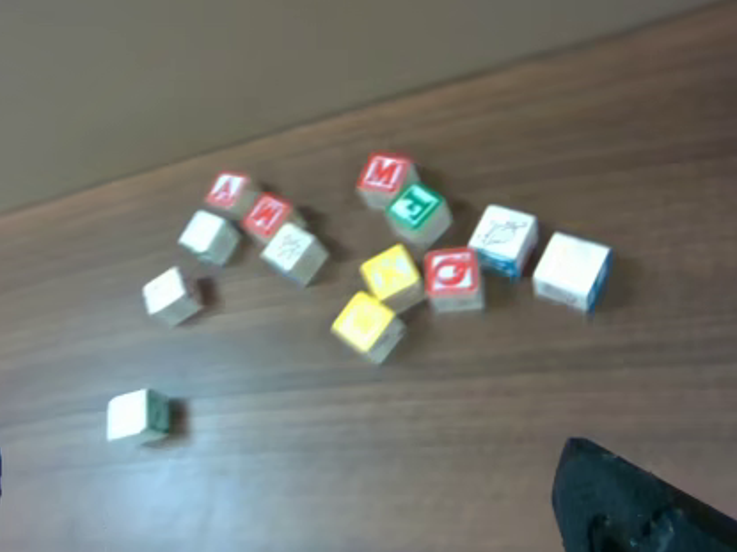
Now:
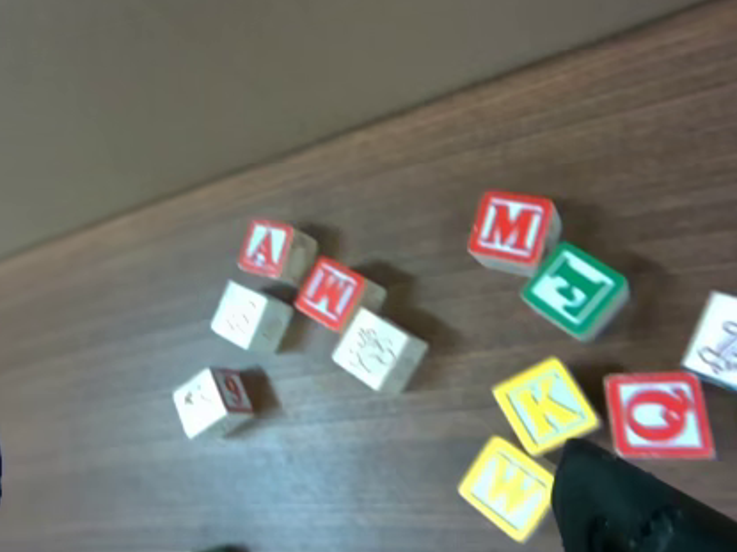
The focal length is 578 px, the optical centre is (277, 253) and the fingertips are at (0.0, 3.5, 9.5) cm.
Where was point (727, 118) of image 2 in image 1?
[517, 125]
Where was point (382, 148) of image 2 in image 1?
[314, 137]
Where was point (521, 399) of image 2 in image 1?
[377, 269]
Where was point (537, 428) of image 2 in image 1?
[384, 285]
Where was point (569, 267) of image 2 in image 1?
[413, 193]
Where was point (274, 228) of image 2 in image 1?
[234, 176]
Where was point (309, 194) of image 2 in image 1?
[262, 164]
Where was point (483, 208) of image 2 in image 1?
[369, 162]
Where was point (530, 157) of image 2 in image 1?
[405, 143]
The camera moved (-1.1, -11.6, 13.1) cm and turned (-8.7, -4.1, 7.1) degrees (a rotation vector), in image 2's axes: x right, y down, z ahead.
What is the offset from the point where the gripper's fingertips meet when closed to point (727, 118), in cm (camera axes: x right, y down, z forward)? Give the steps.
In image 1: (517, 125)
Lens distortion: small
With the camera's turn undone = (517, 125) rotated by (8.7, 4.1, -7.1) degrees = (556, -12)
Shift in x = 556 − 727 = -171 px
Pixels from centre = 556 − 277 = 279 px
Depth = (focal length × move right − pixels from centre × move ahead) / shift = (578 × (-1.1) − 279 × 13.1) / (-171) = (-635.8 − 3654.9) / (-171) = -4290.7 / (-171) = 25.1 cm
Right of the camera ≈ 19.8 cm
Down from the camera ≈ -6.0 cm
Offset = (right, down, depth) − fingertips = (19.8, -6.0, 25.1) − (0.0, 3.5, 9.5) = (19.8, -9.5, 15.6) cm
Would the fingertips close on that exact spot? no
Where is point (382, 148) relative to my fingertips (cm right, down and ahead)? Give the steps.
In image 1: (314, 137)
Lens distortion: small
With the camera's turn undone = (314, 137) rotated by (8.7, 4.1, -7.1) degrees = (337, 35)
Shift in y = 35 − 148 = -113 px
Pixels from centre = 35 − 253 = -218 px
Depth = (focal length × move down − pixels from centre × move ahead) / shift = (578 × (-11.6) − (-218) × 13.1) / (-113) = (-6704.8 − (-2855.8)) / (-113) = -3849 / (-113) = 34.1 cm
Right of the camera = (x − centre x) × depth / focal length = (382 − 277) × 34.1 / 578 = 6.2 cm
Down from the camera = (y − centre y) × depth / focal length = (148 − 253) × 34.1 / 578 = -6.2 cm
Offset = (right, down, depth) − fingertips = (6.2, -6.2, 34.1) − (0.0, 3.5, 9.5) = (6.2, -9.7, 24.6) cm
Would the fingertips close on that exact spot? no
